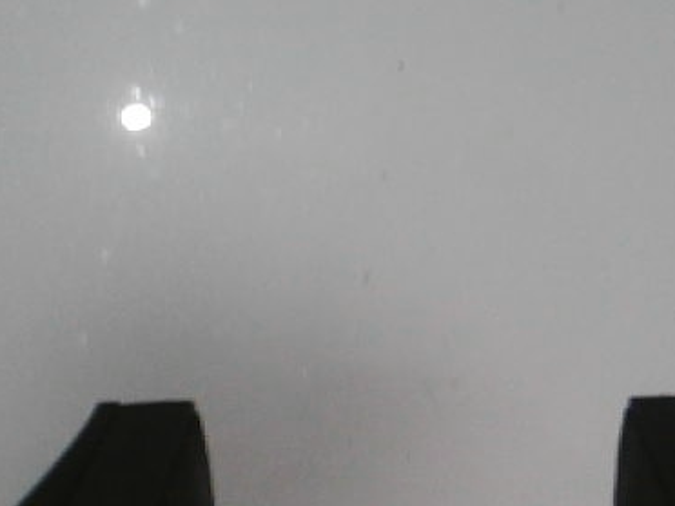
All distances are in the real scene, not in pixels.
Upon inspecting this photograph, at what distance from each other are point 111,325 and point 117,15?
16.3 centimetres

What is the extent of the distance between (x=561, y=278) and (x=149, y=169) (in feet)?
0.648

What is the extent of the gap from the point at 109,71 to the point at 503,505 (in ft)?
0.897

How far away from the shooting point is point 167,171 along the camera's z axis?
1.388ft

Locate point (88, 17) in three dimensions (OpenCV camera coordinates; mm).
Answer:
(-125, -118, 455)

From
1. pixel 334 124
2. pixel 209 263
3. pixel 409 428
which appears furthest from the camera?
pixel 334 124

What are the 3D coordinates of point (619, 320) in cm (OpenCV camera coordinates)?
(12.6, 3.0, 39.5)

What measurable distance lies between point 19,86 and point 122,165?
0.068m

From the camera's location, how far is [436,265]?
40.5 cm

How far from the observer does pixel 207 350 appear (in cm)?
39.1

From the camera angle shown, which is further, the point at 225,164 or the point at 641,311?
the point at 225,164

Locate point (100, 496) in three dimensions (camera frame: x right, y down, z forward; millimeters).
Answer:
(-24, 24, 93)

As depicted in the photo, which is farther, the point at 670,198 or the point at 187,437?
the point at 670,198

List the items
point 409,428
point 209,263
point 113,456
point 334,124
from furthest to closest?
point 334,124 > point 209,263 > point 409,428 > point 113,456

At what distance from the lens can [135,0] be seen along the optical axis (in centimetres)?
45.9

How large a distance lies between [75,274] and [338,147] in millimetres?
132

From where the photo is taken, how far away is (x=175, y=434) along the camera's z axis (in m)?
0.103

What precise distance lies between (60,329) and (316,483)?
129 mm

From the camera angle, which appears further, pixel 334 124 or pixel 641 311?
pixel 334 124

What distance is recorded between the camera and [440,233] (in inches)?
16.18

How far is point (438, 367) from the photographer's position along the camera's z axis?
1.272 feet

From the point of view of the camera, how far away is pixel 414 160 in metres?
0.425

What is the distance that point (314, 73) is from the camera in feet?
1.452
